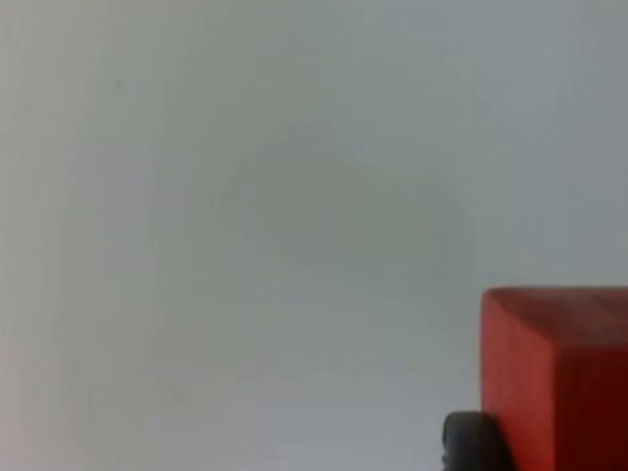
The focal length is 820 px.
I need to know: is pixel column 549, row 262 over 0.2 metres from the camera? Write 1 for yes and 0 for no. 1
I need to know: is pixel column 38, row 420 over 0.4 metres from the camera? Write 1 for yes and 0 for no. 0
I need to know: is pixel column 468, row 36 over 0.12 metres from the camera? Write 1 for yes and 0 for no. 1
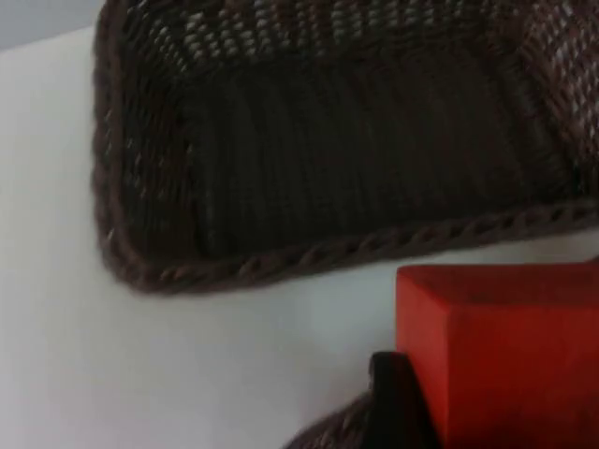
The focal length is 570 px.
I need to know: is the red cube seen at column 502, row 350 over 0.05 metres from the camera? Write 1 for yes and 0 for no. 1
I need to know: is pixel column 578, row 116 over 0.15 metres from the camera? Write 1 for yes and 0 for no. 1
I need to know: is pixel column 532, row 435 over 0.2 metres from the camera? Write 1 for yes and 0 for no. 0
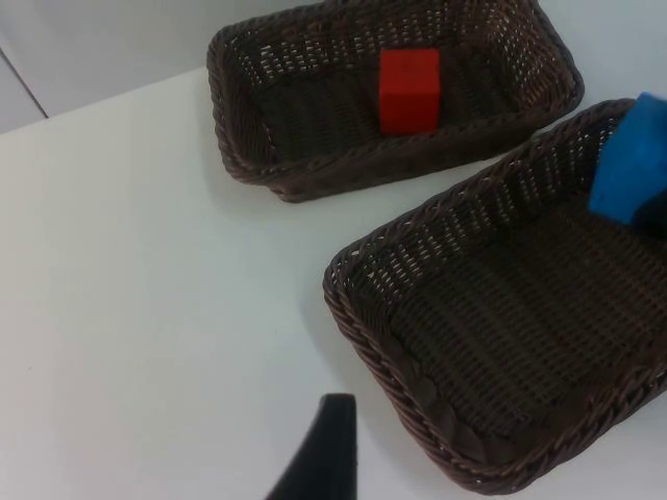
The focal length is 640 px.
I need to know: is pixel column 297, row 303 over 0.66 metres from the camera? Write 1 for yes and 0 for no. 0
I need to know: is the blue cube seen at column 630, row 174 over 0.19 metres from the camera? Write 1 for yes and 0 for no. 1
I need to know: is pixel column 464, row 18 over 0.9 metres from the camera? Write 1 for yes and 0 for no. 0
